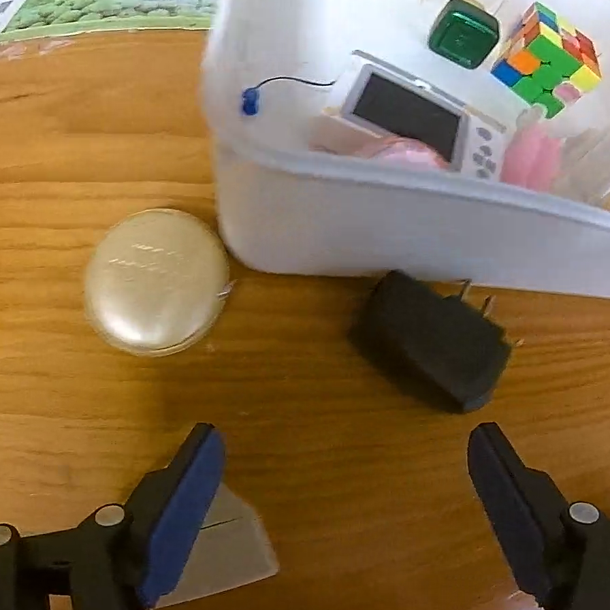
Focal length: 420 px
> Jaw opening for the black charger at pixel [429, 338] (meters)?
0.041 m
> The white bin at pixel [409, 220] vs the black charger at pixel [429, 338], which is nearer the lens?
The white bin
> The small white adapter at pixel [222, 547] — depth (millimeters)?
110 mm
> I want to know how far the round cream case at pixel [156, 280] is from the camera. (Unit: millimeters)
133 mm
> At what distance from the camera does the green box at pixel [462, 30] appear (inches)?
8.0 in
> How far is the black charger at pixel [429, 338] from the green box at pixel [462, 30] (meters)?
0.197 m
